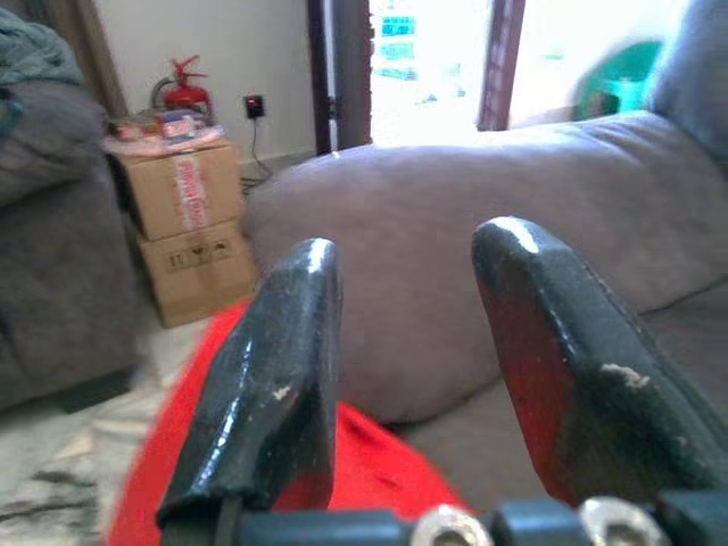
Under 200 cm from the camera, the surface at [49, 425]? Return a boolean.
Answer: True
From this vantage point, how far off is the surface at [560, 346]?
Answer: About 6.2 cm.
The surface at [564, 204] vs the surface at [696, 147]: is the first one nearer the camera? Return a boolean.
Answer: True
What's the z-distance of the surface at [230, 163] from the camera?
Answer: About 108.7 cm.
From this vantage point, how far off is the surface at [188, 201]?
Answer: About 106.4 cm.
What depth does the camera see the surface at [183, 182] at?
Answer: About 104.0 cm.
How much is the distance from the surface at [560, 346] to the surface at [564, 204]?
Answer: About 43.7 cm.
